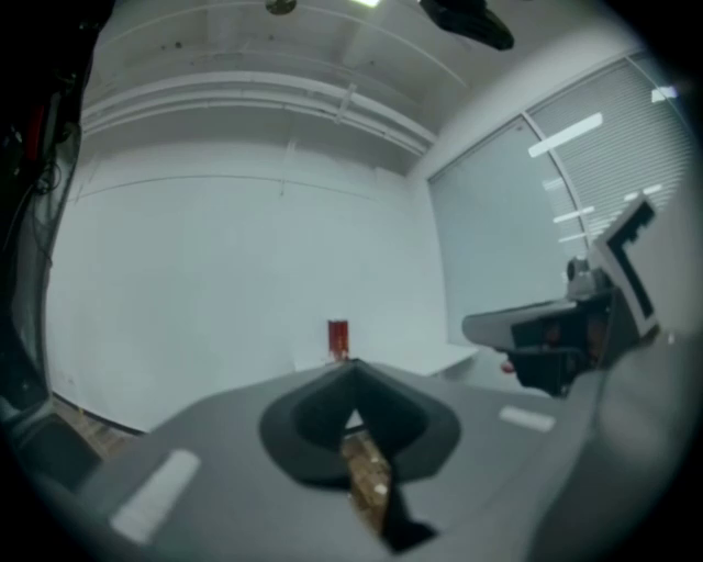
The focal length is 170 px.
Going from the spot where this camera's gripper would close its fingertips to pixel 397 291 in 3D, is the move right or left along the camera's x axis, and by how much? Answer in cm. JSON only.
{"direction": "right", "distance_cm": 40.4}

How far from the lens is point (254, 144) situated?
1.145 meters

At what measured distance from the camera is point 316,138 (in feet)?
4.697

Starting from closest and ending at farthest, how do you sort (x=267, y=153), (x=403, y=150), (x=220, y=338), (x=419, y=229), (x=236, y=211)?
1. (x=220, y=338)
2. (x=236, y=211)
3. (x=267, y=153)
4. (x=419, y=229)
5. (x=403, y=150)

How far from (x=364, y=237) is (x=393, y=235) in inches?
13.35

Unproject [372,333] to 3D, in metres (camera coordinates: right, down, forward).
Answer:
(0.174, 0.428, 1.299)

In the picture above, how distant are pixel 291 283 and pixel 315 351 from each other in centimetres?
51.0

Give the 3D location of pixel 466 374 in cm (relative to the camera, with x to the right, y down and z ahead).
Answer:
(99.2, 81.9, 115.0)

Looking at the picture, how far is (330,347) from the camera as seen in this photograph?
3.593ft

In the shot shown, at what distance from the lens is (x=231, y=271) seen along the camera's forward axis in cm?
96.9

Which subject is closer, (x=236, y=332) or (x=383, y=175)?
(x=236, y=332)

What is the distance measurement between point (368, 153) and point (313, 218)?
3.960 ft

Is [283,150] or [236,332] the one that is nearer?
[236,332]

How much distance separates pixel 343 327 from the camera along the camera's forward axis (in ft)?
3.413

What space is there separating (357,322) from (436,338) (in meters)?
0.751

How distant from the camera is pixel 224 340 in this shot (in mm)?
881

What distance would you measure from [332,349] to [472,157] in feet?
6.367

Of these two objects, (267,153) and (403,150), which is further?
(403,150)

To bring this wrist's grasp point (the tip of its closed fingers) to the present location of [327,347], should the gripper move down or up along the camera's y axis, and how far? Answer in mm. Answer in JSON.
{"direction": "down", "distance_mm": 432}

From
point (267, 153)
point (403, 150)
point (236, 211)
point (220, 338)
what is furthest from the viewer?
point (403, 150)

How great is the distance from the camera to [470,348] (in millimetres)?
1030

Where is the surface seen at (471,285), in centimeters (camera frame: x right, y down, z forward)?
(94.0, 4.4, 112.9)

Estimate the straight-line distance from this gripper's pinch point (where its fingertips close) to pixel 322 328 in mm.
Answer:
1102

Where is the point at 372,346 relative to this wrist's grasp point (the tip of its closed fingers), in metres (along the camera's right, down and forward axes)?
(0.166, 0.480, 1.168)

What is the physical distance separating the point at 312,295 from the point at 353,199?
0.957 metres

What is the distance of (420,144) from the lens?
4.736 feet

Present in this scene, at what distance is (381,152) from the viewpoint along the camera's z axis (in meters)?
1.770
